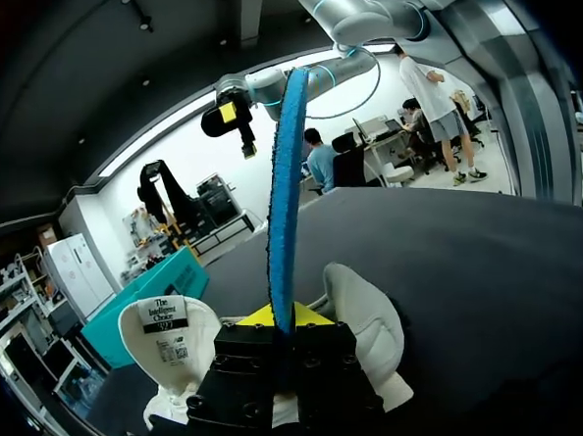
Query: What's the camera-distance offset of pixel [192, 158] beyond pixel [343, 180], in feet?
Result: 3 feet.
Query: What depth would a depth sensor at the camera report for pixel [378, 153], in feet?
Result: 10 feet.
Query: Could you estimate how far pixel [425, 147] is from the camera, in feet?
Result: 9 feet.
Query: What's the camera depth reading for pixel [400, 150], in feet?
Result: 10 feet.
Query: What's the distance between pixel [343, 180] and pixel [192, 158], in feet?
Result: 7 feet.
